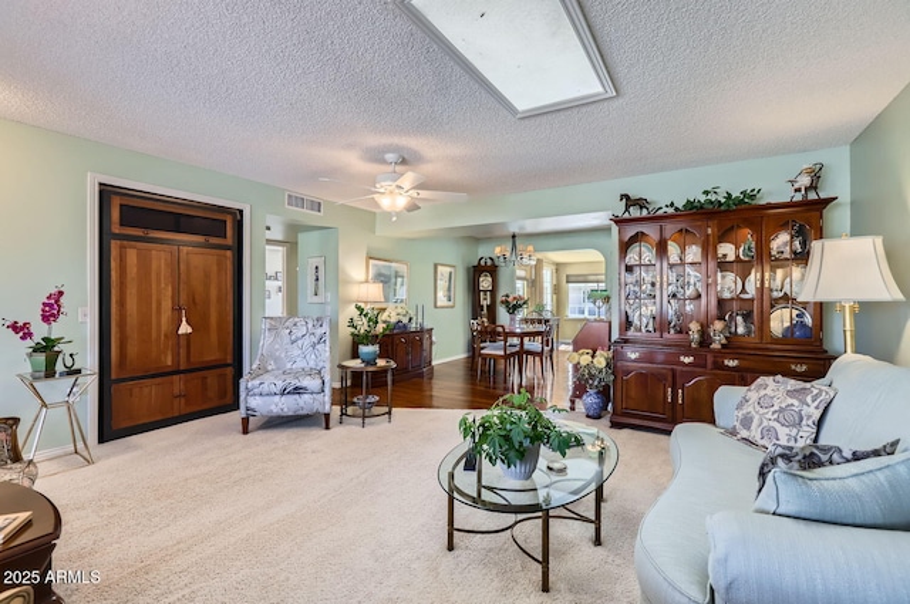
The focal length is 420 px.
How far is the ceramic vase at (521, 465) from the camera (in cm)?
198.1
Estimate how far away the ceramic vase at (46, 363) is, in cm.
299.8
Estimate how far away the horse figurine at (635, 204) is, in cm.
427.7
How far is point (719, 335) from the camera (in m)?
3.71
